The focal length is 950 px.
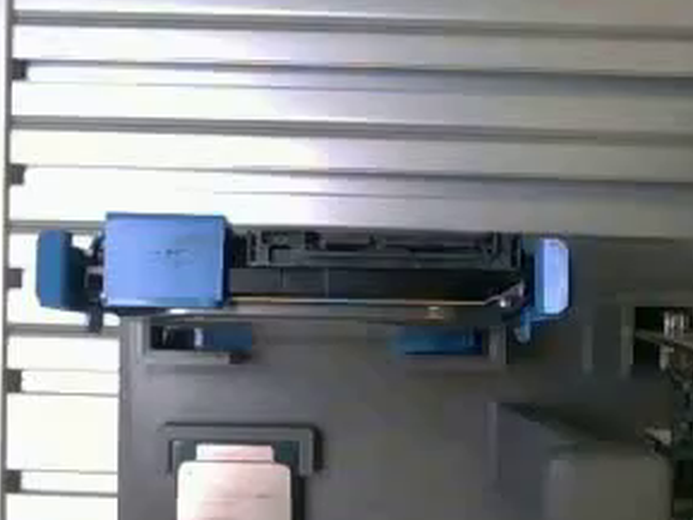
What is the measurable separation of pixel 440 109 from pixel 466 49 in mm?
25

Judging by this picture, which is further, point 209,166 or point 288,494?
point 209,166

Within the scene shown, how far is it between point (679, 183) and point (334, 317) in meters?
0.205

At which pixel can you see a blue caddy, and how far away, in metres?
[161, 260], 0.205 metres

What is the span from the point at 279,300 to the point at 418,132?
0.583ft

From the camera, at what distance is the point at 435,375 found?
355mm

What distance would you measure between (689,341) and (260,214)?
0.558 feet

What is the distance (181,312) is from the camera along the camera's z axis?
0.219 m

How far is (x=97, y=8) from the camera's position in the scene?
378mm

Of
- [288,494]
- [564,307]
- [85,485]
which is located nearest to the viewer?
[564,307]

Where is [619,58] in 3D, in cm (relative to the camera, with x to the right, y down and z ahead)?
(10.4, -7.6, 37.4)

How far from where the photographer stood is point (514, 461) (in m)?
0.313

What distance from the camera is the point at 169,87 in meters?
0.375

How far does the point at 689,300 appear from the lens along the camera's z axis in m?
0.365

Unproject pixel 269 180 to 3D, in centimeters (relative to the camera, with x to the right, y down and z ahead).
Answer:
(-3.0, -3.0, 37.2)

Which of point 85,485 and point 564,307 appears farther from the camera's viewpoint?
point 85,485

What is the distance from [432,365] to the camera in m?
0.322

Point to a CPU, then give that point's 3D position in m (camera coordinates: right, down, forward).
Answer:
(233, 506), at (-0.041, 0.091, 0.338)

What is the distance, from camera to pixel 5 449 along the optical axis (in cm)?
36.4
